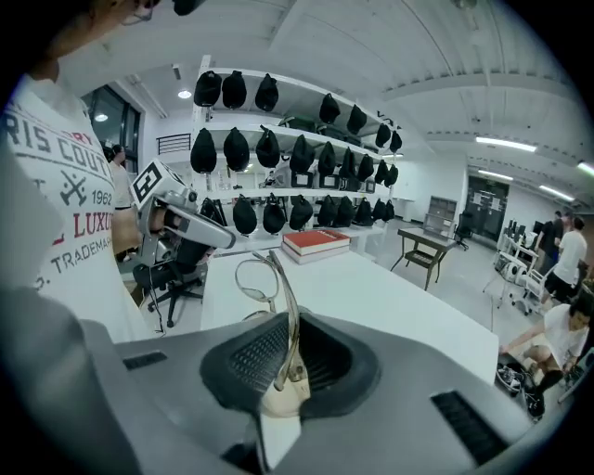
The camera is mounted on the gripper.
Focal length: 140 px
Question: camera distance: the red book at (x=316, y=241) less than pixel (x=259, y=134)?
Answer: yep

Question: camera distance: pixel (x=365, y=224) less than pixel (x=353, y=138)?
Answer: nope

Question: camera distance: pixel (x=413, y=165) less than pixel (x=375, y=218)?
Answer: nope

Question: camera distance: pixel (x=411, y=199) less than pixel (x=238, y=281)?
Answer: nope

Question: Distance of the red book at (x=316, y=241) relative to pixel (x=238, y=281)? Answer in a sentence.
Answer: It's about 0.31 metres.

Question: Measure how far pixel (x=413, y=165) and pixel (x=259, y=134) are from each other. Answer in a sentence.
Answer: It's about 5.02 metres.

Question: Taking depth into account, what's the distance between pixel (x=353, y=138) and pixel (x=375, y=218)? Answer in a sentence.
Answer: I'd say 0.90 metres.

